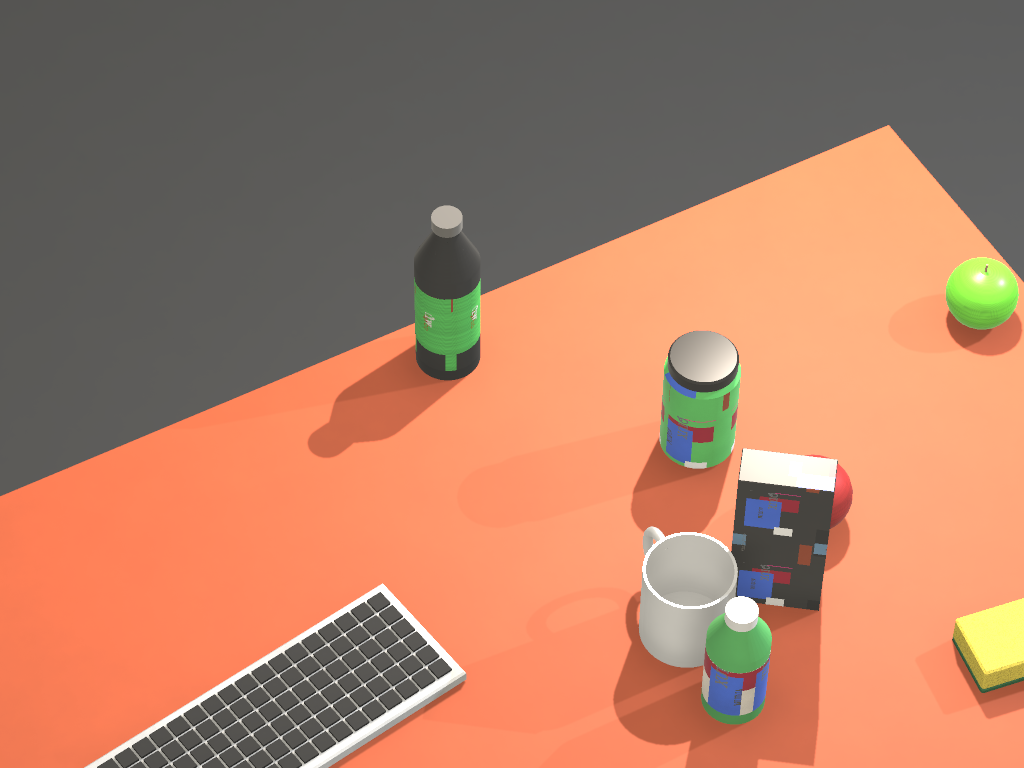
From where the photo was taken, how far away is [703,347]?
3.305 m

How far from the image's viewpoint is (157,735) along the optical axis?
316.0 cm

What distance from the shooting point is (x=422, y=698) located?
319.2 cm

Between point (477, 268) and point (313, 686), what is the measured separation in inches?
17.52

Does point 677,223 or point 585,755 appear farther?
point 677,223

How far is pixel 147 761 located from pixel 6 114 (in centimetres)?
165.6

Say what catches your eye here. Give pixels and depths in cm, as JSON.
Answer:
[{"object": "box", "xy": [782, 527], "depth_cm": 318.3}, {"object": "bottle", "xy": [447, 299], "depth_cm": 335.3}]

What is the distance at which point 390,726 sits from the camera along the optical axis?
3.183 metres

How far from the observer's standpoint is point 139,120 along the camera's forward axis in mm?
4598

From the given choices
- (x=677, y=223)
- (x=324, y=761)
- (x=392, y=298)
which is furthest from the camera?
(x=392, y=298)

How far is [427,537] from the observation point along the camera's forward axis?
130.93 inches

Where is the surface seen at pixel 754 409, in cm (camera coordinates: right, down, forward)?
(24.0, 2.5, 342.9)

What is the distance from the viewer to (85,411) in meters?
4.285

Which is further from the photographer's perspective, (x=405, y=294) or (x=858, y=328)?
(x=405, y=294)

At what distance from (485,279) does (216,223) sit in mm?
361

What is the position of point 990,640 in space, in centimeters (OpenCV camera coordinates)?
(44.4, 23.8, 321.4)

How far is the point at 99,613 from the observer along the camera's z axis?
3.266m

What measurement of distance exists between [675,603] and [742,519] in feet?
0.447
